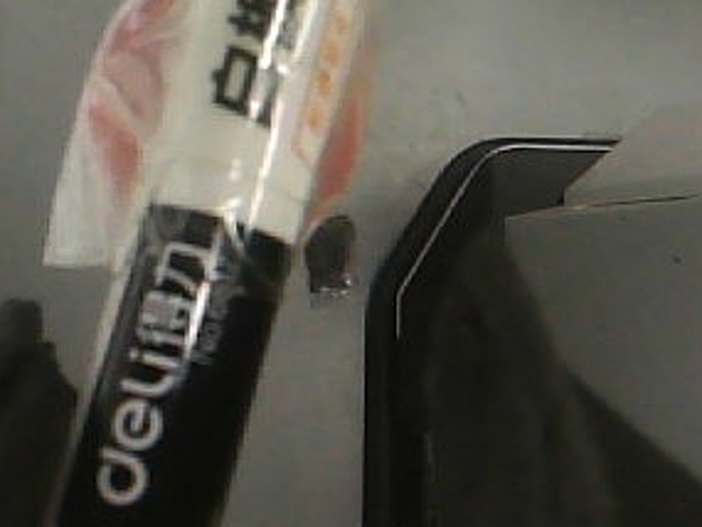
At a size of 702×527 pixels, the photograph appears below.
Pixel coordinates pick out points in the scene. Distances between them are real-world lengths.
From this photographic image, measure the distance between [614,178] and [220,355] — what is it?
828mm

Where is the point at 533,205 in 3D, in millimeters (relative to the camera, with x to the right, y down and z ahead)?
(140, -45, 945)

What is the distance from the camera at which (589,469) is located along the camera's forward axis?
0.10 meters

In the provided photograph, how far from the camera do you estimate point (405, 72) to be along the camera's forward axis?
3.680ft

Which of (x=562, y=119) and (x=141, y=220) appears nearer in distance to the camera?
(x=141, y=220)

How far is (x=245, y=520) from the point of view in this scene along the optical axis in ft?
3.50

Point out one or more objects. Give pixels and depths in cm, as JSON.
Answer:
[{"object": "marker", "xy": [230, 291], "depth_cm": 10.7}]

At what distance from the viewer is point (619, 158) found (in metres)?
0.94

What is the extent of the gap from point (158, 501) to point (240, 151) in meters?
0.03

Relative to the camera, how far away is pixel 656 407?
692 millimetres

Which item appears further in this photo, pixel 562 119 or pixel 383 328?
pixel 562 119

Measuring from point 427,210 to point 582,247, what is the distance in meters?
0.28

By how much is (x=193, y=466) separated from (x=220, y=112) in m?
0.03

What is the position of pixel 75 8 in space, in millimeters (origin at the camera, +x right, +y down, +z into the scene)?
(-260, -239, 1105)

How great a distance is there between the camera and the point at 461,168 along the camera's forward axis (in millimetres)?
1027

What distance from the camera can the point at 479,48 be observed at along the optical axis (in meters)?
1.13

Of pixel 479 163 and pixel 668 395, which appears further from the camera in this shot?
pixel 479 163

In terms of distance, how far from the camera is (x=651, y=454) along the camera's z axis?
0.10 metres
